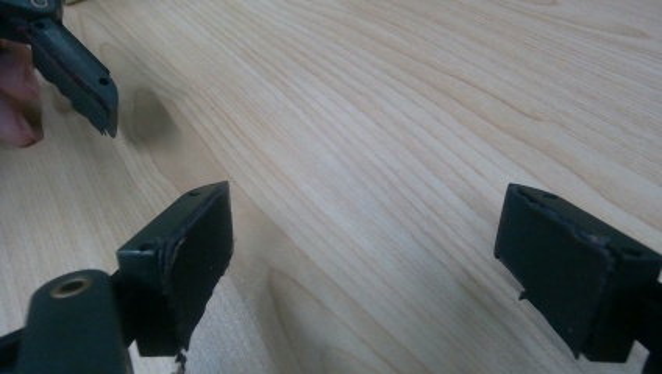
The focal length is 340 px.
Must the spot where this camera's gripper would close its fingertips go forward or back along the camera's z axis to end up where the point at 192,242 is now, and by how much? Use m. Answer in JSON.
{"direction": "back", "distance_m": 0.048}

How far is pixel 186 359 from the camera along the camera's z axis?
10.2 centimetres

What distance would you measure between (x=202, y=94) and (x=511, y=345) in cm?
16.8

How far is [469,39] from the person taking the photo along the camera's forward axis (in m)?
0.186

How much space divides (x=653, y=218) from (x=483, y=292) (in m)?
0.070

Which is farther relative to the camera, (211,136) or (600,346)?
(211,136)

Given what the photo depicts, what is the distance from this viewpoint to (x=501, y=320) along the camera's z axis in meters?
0.104

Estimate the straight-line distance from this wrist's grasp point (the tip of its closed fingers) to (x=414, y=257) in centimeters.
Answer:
2.7

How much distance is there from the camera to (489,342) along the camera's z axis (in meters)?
0.100

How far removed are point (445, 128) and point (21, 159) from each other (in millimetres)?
191

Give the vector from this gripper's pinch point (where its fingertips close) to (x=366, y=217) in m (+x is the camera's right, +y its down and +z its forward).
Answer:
(0.004, 0.005, 0.015)

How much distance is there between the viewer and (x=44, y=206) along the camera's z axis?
5.41 inches

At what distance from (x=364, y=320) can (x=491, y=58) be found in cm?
14.8

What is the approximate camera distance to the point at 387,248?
119mm

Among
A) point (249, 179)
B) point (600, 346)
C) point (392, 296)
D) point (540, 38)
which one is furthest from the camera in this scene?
point (540, 38)

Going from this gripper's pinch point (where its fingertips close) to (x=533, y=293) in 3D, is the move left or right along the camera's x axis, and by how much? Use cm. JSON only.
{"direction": "right", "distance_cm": 4.0}

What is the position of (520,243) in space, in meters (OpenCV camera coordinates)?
(0.048, 0.014, 0.085)

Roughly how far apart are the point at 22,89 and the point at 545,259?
19.7 cm

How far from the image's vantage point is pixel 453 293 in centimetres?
10.9

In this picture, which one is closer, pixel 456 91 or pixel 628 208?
pixel 628 208

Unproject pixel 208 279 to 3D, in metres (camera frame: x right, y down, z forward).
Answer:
(-0.026, 0.020, 0.073)

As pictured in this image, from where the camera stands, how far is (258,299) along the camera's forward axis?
0.111 meters

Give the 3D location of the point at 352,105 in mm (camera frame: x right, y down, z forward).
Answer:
(10, -39, 161)

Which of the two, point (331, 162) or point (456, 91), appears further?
point (456, 91)

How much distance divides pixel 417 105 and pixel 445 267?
79 mm

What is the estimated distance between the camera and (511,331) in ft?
0.334

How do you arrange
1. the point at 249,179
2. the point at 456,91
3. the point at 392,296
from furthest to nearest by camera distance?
the point at 456,91, the point at 249,179, the point at 392,296
